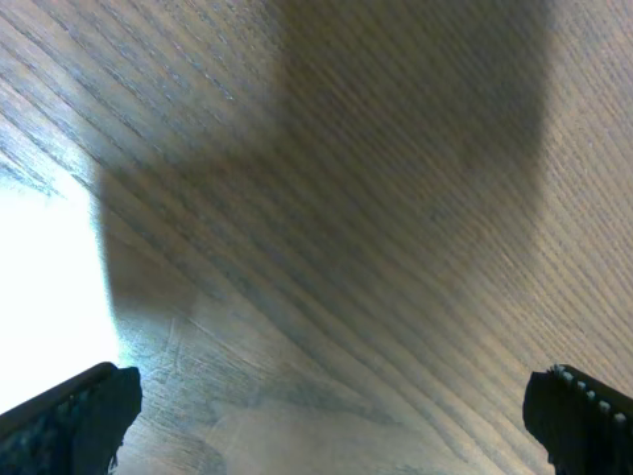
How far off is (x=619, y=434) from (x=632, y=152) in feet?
0.498

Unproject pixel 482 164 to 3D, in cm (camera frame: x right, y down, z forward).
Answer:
(6.2, -2.7, 15.8)

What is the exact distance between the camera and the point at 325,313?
0.154 meters

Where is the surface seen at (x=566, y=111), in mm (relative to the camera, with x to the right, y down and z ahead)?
(98, -49, 163)

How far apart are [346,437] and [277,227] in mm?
89

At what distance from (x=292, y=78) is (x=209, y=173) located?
3.9 centimetres

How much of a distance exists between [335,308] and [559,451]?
0.272 feet

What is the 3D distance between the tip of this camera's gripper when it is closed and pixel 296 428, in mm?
77

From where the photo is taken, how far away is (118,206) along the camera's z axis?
0.425 ft

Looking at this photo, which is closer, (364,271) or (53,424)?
(53,424)

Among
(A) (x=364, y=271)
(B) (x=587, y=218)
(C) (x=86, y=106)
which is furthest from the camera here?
(B) (x=587, y=218)

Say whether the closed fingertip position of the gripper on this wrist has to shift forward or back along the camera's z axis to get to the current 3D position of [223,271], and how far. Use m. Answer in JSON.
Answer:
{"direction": "forward", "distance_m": 0.047}

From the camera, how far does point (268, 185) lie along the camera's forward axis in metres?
0.139

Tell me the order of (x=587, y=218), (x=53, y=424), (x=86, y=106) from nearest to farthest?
(x=53, y=424), (x=86, y=106), (x=587, y=218)

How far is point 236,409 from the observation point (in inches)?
6.04

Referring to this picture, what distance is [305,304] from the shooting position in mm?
151

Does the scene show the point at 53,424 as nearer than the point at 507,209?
Yes

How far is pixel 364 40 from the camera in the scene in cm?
13.8

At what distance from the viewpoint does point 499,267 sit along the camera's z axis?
0.170 m

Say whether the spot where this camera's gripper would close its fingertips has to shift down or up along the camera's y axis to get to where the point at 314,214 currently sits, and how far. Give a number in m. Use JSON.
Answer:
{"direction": "up", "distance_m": 0.042}

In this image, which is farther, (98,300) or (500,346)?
(500,346)

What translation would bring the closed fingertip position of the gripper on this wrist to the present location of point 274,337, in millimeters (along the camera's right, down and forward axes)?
(-18, 1, 56)

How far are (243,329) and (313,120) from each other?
7.4cm

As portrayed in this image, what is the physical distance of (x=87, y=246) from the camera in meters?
0.130

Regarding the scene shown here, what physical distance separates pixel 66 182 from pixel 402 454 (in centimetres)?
16.0

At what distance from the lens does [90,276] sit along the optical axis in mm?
132

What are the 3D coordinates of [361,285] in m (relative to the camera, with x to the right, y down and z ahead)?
(0.017, 0.017, 0.155)
